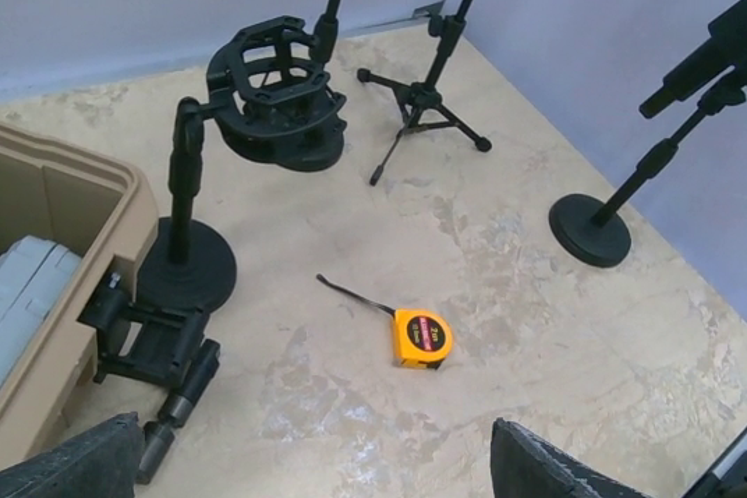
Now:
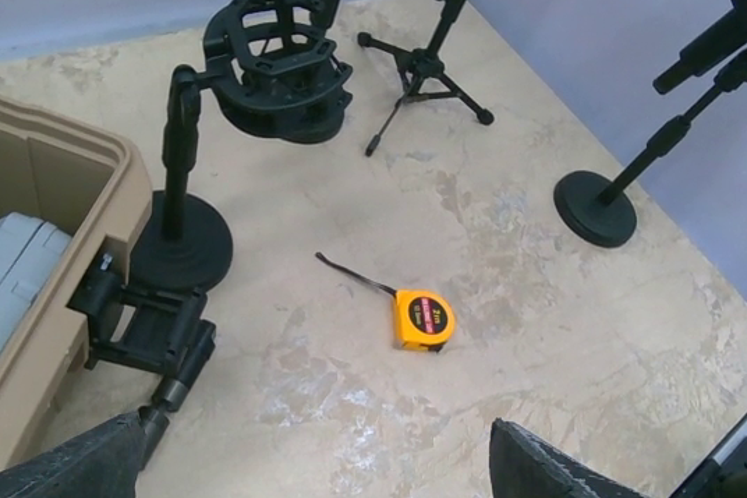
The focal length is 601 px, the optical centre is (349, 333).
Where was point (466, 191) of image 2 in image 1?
[462, 215]
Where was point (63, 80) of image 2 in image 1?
[76, 115]
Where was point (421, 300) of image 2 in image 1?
[419, 319]
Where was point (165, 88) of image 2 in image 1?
[171, 120]
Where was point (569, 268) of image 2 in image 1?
[565, 287]
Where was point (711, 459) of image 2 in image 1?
[711, 473]
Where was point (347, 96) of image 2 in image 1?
[342, 124]
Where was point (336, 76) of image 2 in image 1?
[331, 104]
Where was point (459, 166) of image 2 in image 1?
[455, 191]
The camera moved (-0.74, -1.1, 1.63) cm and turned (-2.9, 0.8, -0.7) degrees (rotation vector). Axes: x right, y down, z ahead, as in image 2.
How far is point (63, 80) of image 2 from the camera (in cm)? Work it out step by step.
In image 1: (76, 115)
Lens distortion: small
Without the rotation = (76, 115) rotated by (2.9, -0.8, 0.7) degrees = (63, 75)
Disparity in y = 75 − 80 = -5 px, too small to triangulate
Depth ≈ 58.8 cm
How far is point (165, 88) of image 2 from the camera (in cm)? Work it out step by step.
In image 1: (171, 120)
Lens distortion: small
Without the rotation = (171, 120) rotated by (2.9, -0.8, 0.7) degrees = (161, 82)
Disparity in y = 82 − 88 = -6 px, too small to triangulate
Depth ≈ 62.3 cm
